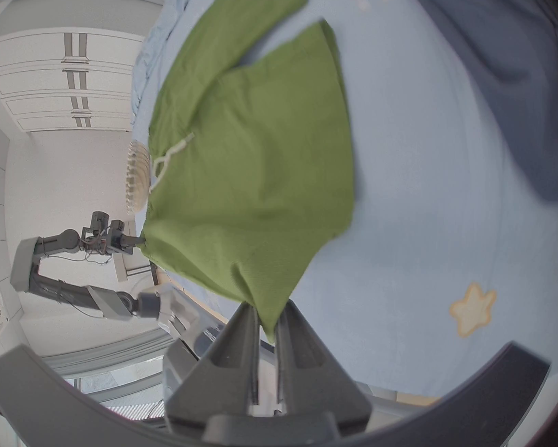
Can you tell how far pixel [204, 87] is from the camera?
174 millimeters
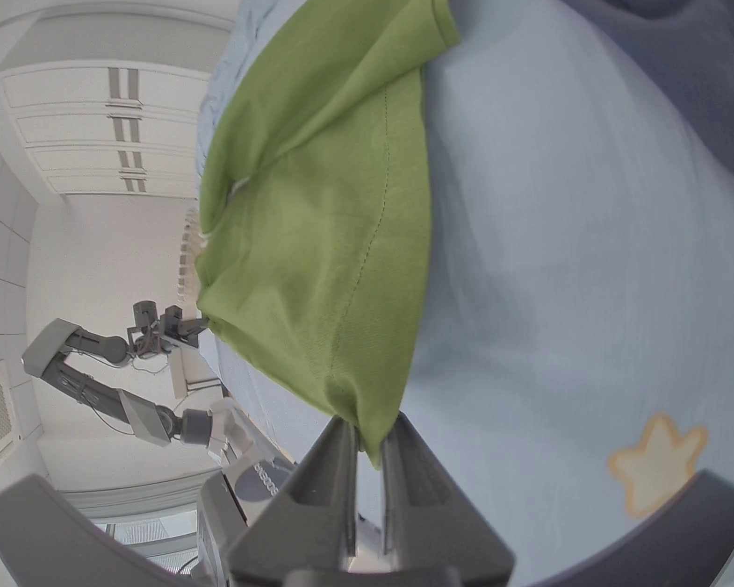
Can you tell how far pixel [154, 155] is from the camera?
1306 millimeters
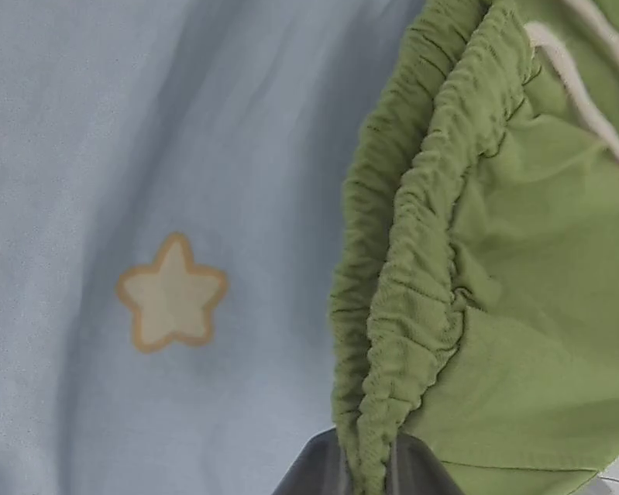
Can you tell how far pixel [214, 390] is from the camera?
139 millimeters
